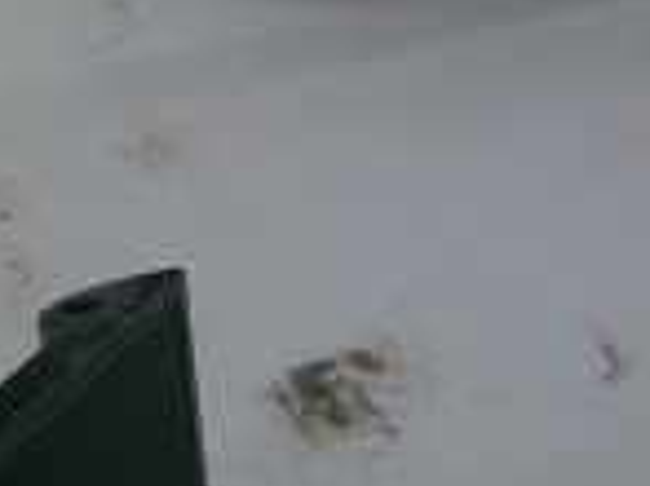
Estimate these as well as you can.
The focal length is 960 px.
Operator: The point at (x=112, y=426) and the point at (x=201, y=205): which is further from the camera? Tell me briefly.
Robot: The point at (x=201, y=205) is further away.
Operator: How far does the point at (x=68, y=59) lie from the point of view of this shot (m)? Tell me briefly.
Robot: 0.241 m, roughly.
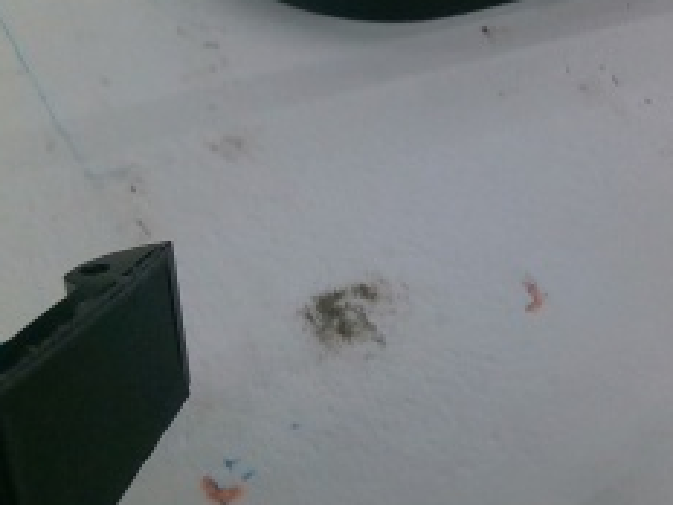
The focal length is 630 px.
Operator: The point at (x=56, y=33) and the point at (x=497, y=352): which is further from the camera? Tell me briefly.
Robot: The point at (x=56, y=33) is further away.
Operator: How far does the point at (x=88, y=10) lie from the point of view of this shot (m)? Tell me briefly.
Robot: 0.255 m, roughly.
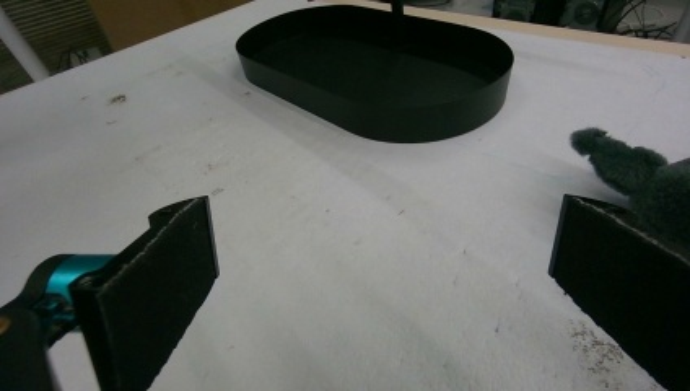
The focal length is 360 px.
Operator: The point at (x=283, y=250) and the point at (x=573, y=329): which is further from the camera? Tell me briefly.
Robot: The point at (x=283, y=250) is further away.
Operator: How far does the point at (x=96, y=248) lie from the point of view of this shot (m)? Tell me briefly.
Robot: 0.220 m, roughly.
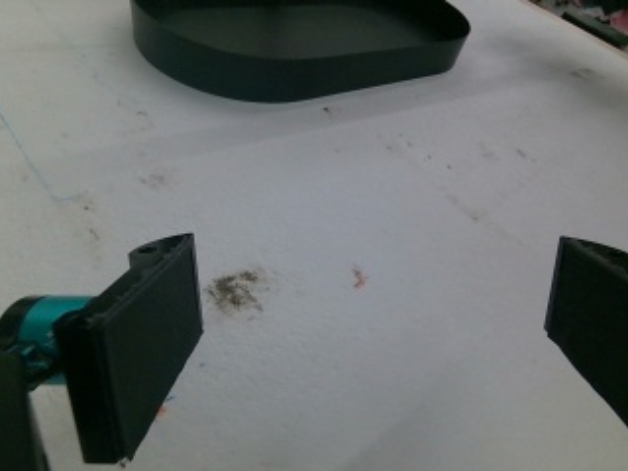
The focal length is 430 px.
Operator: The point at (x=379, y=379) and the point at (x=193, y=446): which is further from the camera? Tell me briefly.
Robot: The point at (x=379, y=379) is further away.
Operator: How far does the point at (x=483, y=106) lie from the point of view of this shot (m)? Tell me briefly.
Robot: 0.347 m, roughly.
